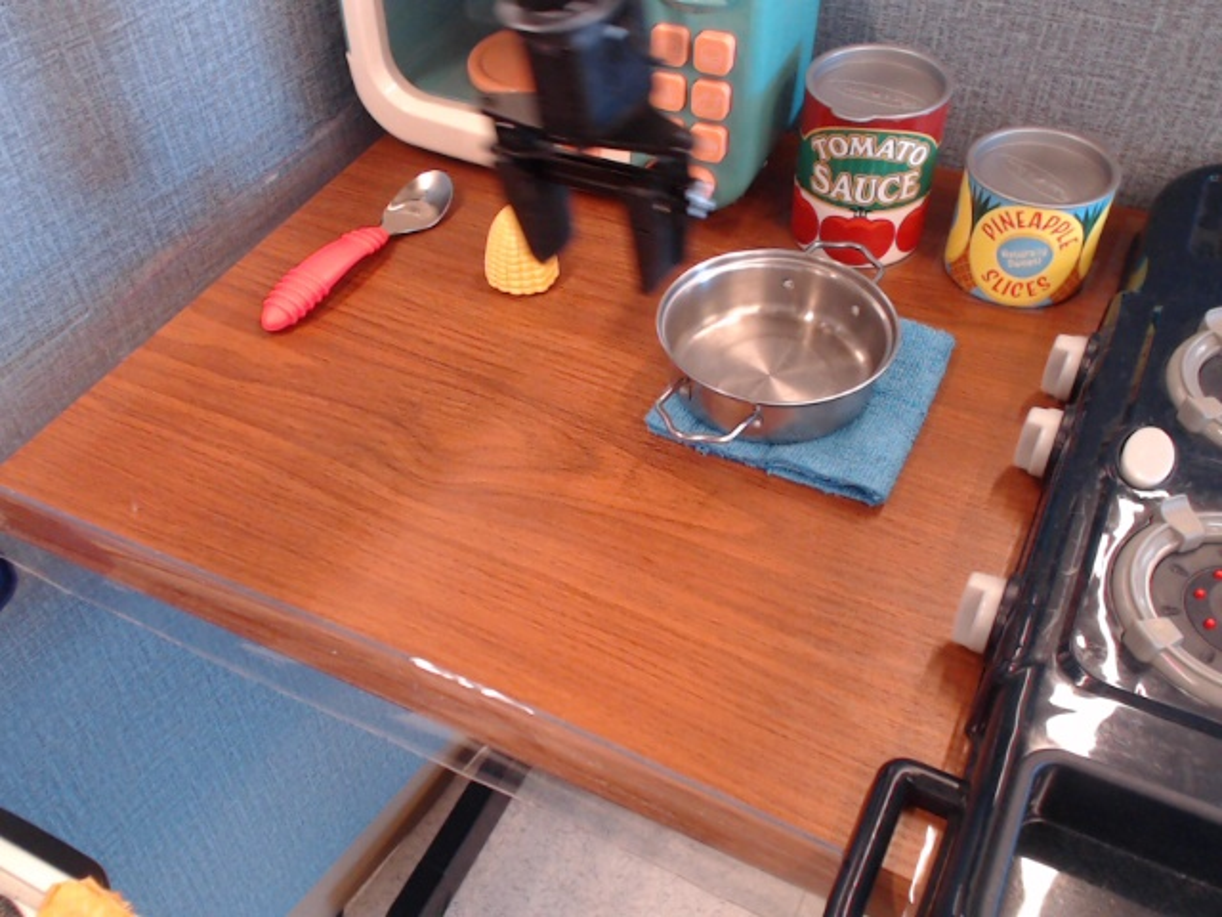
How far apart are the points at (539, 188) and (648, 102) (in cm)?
6.1
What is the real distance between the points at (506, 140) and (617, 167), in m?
0.051
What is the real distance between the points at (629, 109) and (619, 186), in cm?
2.9
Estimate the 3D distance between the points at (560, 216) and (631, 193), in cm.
7.0
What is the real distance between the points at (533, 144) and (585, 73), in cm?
6.3
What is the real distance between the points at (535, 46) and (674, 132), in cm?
5.9
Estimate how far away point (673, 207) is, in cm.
44.1
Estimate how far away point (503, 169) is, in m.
0.471
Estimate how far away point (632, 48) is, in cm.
43.8
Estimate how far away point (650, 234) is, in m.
0.444
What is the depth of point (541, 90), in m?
0.435
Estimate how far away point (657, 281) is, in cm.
46.2
